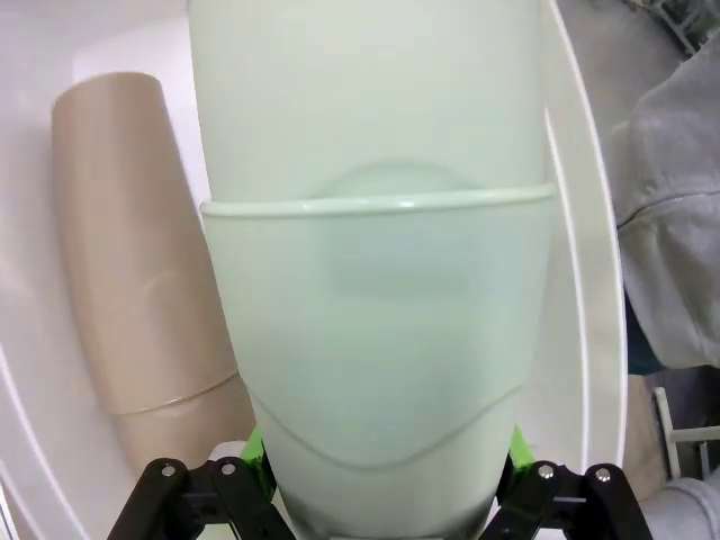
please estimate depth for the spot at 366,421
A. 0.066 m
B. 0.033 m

A. 0.066 m

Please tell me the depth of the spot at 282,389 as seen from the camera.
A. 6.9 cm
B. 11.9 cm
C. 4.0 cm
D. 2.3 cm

A. 6.9 cm

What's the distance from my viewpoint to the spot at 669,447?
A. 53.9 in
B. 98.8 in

A. 53.9 in

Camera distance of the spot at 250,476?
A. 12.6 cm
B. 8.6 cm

B. 8.6 cm

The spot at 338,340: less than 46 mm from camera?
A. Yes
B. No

B. No

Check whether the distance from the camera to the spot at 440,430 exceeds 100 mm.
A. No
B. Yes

A. No

